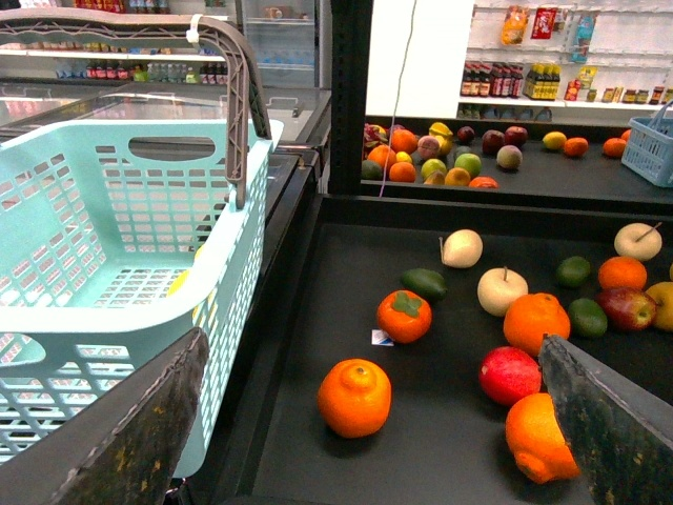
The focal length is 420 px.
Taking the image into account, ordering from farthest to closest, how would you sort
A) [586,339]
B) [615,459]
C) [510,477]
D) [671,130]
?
1. [671,130]
2. [586,339]
3. [510,477]
4. [615,459]

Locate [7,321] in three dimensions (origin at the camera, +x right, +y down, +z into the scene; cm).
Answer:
(-14.5, 2.8, 18.3)

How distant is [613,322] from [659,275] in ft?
0.877

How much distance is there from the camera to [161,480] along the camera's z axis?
8.2 centimetres

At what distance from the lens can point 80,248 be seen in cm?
50.7

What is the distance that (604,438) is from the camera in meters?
0.080

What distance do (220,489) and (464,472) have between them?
0.917 ft

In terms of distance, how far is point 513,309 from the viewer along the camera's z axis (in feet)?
2.159

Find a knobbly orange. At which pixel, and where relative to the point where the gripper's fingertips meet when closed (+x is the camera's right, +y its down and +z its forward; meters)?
[354,396], offset (0.013, 0.142, 0.389)

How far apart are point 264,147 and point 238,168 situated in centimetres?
9.8

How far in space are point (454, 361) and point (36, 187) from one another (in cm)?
58.8

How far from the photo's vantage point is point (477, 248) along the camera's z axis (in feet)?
2.775

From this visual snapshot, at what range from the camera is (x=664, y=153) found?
126.8 centimetres

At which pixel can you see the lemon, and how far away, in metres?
(554, 140), 1.570 metres

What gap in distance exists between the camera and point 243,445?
1.413 feet

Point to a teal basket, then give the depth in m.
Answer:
(106, 242), 0.551 m

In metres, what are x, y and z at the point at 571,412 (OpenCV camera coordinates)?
(0.050, 0.034, 0.089)

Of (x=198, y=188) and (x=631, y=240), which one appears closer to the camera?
(x=198, y=188)

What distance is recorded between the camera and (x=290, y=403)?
565 millimetres

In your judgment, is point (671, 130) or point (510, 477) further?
point (671, 130)
